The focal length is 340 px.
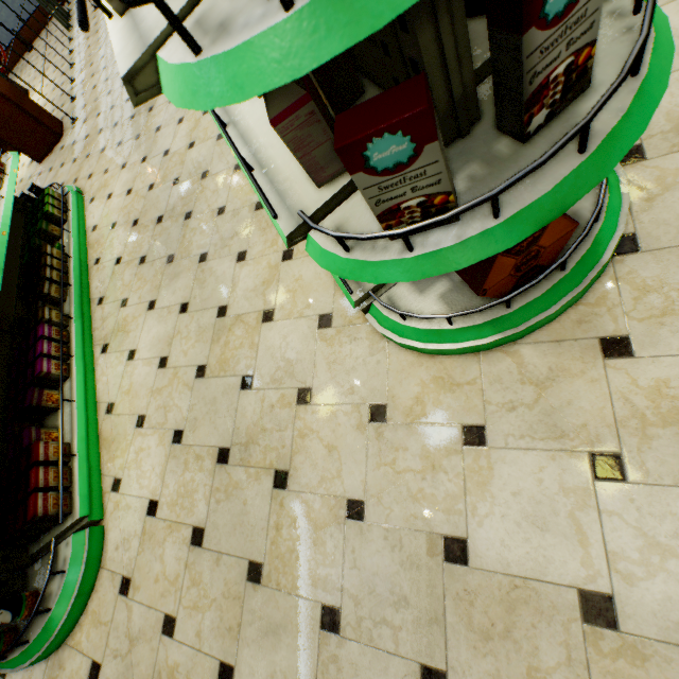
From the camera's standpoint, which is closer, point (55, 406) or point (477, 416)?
point (477, 416)

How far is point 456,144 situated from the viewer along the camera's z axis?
3.32 feet

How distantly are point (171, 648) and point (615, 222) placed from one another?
9.36 ft

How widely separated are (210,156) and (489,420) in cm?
333

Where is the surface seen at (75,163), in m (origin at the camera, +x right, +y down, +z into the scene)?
(-3.98, -2.65, 5.12)

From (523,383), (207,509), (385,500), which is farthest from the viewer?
(207,509)

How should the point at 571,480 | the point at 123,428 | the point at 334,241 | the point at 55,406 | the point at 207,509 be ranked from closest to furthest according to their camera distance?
the point at 334,241 → the point at 571,480 → the point at 207,509 → the point at 123,428 → the point at 55,406

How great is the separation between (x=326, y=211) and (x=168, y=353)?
74.9 inches

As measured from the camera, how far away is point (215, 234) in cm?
277

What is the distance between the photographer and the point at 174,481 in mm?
2111

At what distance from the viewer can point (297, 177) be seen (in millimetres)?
1307

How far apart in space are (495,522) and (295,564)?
3.04 ft

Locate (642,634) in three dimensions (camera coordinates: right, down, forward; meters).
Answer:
(0.91, 0.89, 1.02)

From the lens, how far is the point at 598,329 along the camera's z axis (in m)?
1.33

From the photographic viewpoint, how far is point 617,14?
2.96 ft

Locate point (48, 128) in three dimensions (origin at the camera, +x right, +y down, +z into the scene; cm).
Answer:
(-498, -360, 580)

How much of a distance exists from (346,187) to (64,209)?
4.60 meters

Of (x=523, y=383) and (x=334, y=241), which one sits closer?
(x=334, y=241)

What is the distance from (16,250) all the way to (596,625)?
5569 mm

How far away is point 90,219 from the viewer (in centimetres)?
414

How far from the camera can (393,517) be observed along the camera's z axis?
1.46 meters

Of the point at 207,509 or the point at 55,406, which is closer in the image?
the point at 207,509

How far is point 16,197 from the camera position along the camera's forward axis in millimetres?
4293
